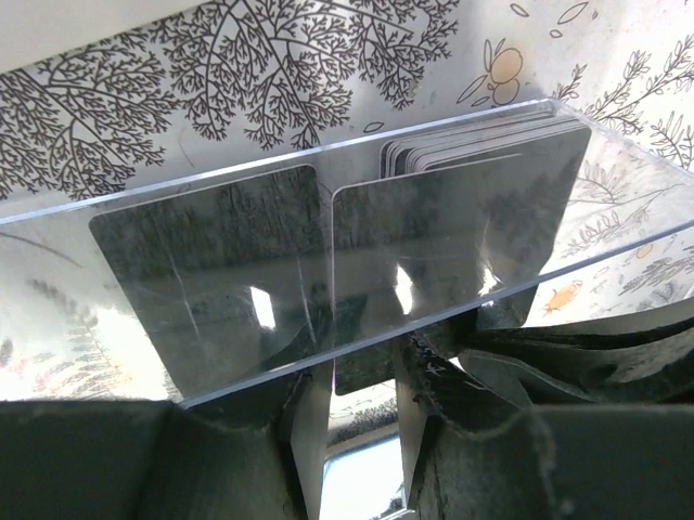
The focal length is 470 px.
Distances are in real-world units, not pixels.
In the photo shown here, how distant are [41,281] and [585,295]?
0.739ft

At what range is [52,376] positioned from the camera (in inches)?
5.38

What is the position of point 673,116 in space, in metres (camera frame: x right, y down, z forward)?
(0.121, -0.053, 0.165)

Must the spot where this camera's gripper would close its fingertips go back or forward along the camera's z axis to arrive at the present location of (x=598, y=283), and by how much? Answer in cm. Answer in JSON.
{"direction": "forward", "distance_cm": 7.7}

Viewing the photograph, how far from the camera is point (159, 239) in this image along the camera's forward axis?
123 millimetres

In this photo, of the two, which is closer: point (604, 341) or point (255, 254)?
point (604, 341)

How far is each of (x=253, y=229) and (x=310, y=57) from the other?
0.160ft

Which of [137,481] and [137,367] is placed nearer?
[137,481]

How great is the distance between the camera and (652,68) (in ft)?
0.479

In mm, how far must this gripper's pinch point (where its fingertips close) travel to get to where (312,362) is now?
49

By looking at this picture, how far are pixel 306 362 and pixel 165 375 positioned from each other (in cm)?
7.3

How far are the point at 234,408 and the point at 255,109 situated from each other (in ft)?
0.222

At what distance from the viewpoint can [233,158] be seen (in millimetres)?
115

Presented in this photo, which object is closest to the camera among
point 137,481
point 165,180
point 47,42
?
point 137,481

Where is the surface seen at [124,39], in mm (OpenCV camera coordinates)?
(-43, -42, 91)

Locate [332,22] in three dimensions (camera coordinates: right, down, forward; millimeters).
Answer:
(-3, -52, 103)

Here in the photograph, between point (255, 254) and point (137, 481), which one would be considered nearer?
point (137, 481)

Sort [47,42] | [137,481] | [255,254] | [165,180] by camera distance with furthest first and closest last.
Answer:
[255,254]
[165,180]
[47,42]
[137,481]

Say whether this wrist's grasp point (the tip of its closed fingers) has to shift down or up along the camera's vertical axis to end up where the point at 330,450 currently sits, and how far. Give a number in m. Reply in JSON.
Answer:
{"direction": "down", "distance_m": 0.070}

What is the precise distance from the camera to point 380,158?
13.0 centimetres

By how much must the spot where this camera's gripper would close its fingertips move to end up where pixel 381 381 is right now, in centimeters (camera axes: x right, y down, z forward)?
(1.0, 3.4, 5.7)

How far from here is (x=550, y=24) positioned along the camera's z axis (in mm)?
122

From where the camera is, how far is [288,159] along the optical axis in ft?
0.389

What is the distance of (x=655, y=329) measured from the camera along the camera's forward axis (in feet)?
0.329

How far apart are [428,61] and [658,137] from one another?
0.364ft

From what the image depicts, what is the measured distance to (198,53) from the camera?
9.7cm

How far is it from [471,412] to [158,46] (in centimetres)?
9.0
